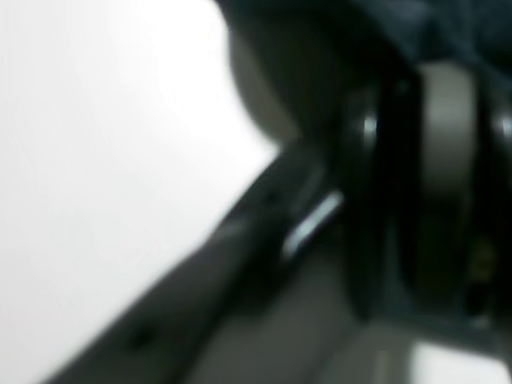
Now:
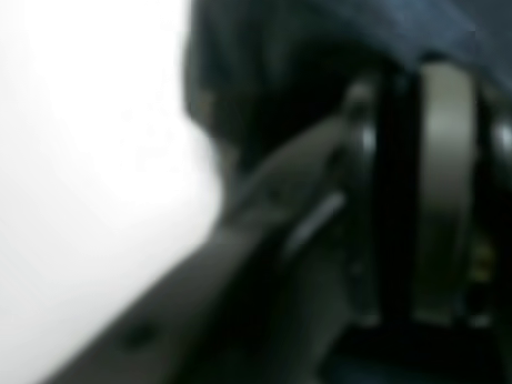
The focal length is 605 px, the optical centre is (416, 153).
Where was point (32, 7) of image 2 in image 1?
out of view
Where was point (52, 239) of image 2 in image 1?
out of view
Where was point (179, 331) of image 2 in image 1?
on the gripper
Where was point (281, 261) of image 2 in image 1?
on the gripper
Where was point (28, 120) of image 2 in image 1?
out of view
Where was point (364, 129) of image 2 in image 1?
on the gripper
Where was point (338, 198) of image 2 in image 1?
on the gripper
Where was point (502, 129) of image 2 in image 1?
on the gripper
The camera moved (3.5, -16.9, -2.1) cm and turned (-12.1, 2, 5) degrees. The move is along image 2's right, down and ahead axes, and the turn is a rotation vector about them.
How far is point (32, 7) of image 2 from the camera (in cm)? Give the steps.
In image 1: out of view, so can't triangulate
Depth ≈ 14.2 cm
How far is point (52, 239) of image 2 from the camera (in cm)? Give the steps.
In image 1: out of view, so can't triangulate
Depth ≈ 13.8 cm
